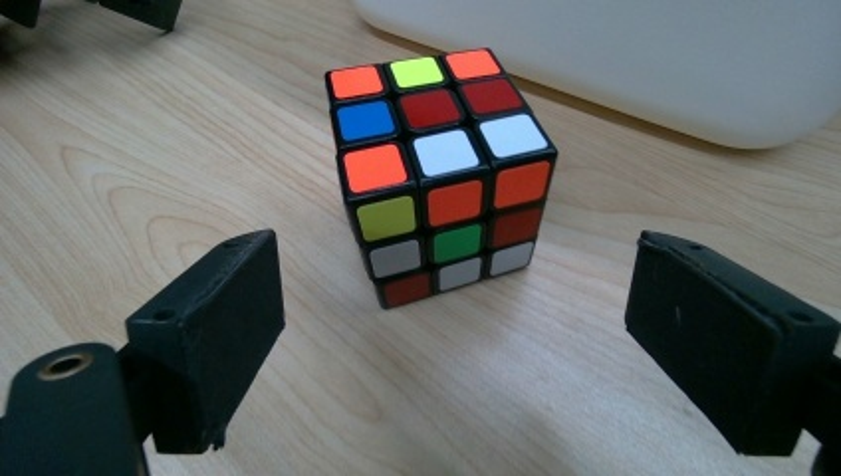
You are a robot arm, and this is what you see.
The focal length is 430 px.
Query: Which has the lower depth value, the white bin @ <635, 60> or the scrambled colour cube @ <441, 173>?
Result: the scrambled colour cube
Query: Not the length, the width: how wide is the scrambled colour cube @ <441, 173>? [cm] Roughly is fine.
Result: 5 cm
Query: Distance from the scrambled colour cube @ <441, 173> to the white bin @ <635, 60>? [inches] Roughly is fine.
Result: 5 in
